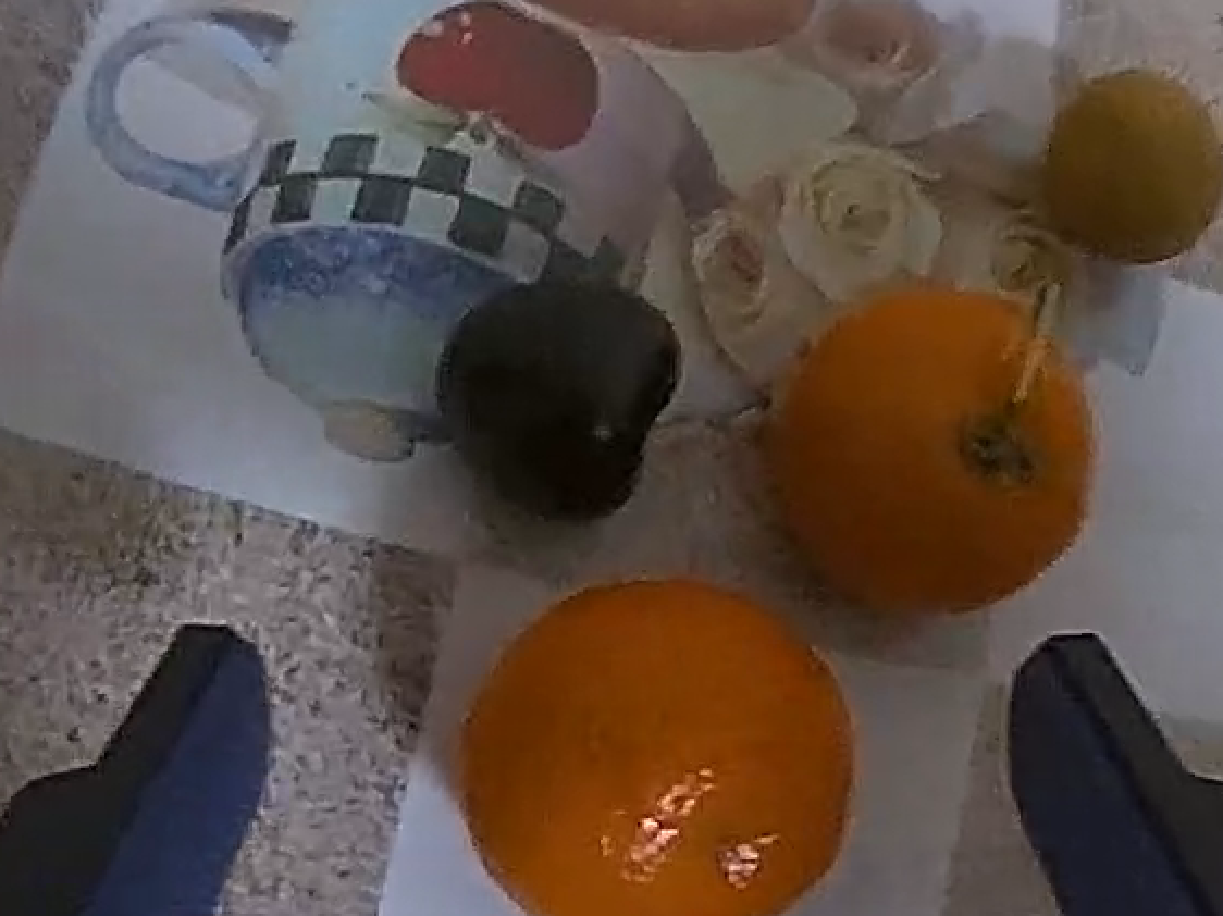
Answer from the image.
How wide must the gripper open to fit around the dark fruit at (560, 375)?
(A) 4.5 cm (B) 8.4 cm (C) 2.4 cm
(C)
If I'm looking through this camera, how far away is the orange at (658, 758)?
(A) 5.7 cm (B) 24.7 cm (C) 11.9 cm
(C)
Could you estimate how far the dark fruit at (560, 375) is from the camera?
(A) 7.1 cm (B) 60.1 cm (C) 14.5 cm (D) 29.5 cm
(C)
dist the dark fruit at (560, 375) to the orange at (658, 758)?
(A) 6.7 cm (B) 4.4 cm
(B)
